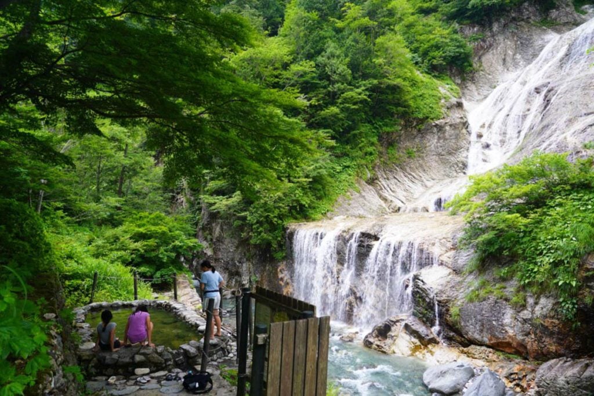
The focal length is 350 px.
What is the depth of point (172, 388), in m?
4.877
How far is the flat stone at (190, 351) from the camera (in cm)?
600.4
